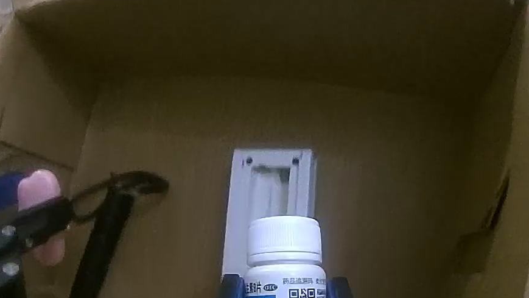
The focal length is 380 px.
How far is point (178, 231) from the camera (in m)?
0.224
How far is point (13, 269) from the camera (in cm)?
11.0
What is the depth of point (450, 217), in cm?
18.5
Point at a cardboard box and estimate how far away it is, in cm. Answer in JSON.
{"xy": [358, 22], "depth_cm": 15.0}
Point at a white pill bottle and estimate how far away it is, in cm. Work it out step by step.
Position in the image: (283, 278)
Edges: (246, 291), (326, 292)
Span in the image = sqrt((326 - 246)^2 + (292 - 291)^2) = 80 px
Actual span ≈ 2.4 cm
Distance from the camera = focal length * actual span / span in the image = 380 * 2.4 / 80 = 11.4 cm
